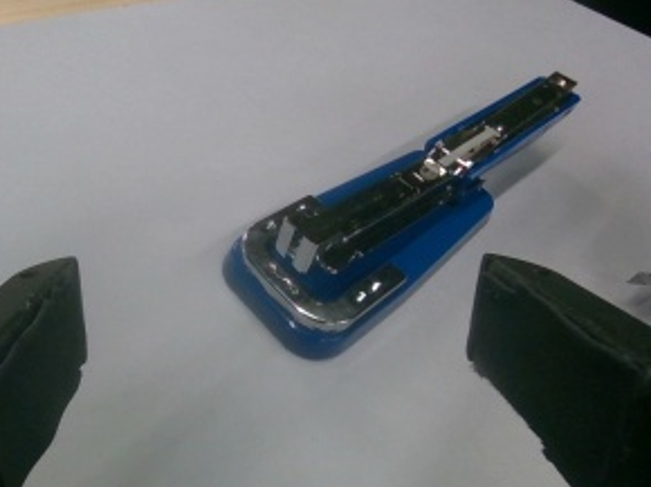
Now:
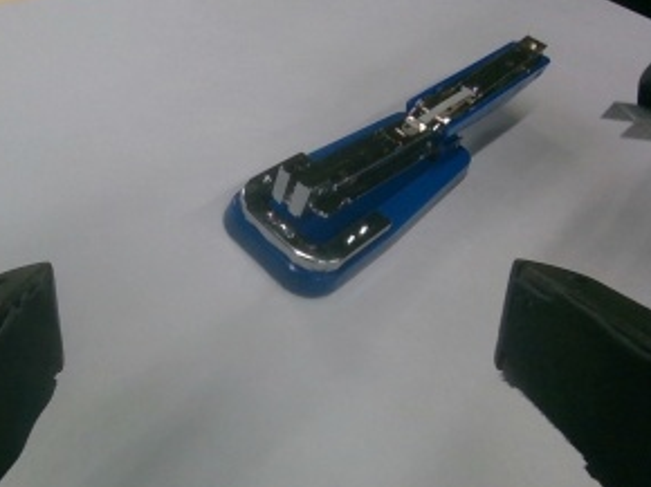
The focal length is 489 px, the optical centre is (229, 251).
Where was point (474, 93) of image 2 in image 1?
[499, 133]
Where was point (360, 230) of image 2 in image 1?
[372, 286]
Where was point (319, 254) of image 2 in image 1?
[326, 313]
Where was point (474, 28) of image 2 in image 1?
[497, 58]
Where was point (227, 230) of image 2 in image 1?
[226, 279]
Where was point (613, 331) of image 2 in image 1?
on the gripper
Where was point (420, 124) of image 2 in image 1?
[440, 168]
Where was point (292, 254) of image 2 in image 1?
[296, 312]
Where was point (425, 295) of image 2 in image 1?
[442, 358]
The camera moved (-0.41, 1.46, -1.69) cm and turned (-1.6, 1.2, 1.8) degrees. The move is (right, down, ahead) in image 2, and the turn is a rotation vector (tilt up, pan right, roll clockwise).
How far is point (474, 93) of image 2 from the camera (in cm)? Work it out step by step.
Match in image 1: (499, 133)
Lens distortion: small
Without the rotation = (499, 133) rotated by (1.6, -1.2, -1.8) degrees = (484, 112)
Shift in y = 112 - 93 = 19 px
Pixels from centre = 112 - 251 = -139 px
Depth = (focal length · move down - pixels from centre · move ahead) / shift = (489 · 1.46 - (-139) · (-1.69)) / 19 = (713.94 - 234.91) / 19 = 479.03 / 19 = 25.2 cm
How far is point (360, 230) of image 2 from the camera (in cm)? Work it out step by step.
Match in image 1: (372, 286)
Lens distortion: small
Without the rotation = (372, 286) rotated by (1.6, -1.2, -1.8) degrees = (362, 268)
Shift in y = 268 - 230 = 38 px
Pixels from centre = 268 - 251 = 17 px
Depth = (focal length · move down - pixels from centre · move ahead) / shift = (489 · 1.46 - 17 · (-1.69)) / 38 = (713.94 - (-28.73)) / 38 = 742.67 / 38 = 19.5 cm
